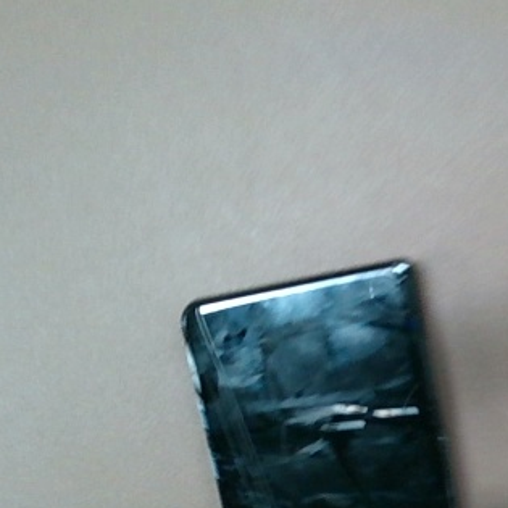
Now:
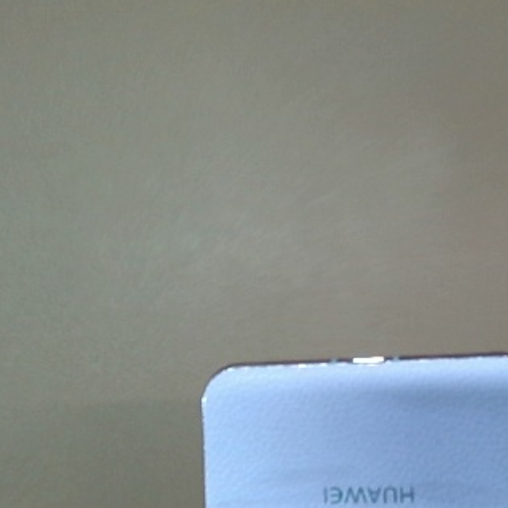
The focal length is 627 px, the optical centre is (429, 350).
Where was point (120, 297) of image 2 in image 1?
[50, 157]
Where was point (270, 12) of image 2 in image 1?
out of view
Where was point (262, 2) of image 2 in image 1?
out of view
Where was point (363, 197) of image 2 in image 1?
out of view
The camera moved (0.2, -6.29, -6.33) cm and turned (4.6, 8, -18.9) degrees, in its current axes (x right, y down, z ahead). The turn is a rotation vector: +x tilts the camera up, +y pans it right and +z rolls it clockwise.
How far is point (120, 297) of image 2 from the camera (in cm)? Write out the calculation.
Same point in image 1: (50, 157)
Lens distortion: too large to triangulate
Depth ≈ 24.3 cm
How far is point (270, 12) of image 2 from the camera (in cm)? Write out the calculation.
Same point in image 1: out of view, so can't triangulate
Depth ≈ 24.3 cm
